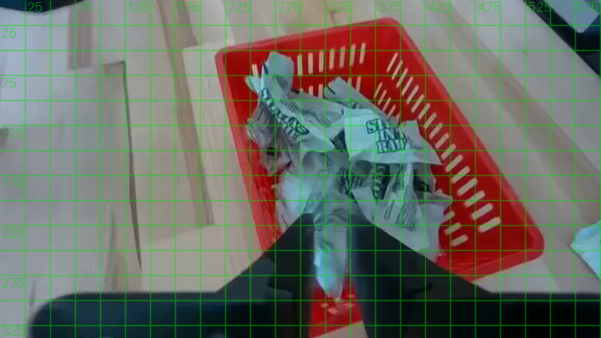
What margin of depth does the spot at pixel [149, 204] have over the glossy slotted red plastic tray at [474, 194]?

~3.7 centimeters

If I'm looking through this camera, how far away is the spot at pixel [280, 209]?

~16.1 centimeters

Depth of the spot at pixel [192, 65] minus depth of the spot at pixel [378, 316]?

~17.7 centimeters

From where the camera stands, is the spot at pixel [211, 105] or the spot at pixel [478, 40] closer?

the spot at pixel [211, 105]

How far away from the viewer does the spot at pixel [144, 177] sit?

~20.1 centimeters

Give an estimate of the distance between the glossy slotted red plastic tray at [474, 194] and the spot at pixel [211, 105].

~18.1 centimeters

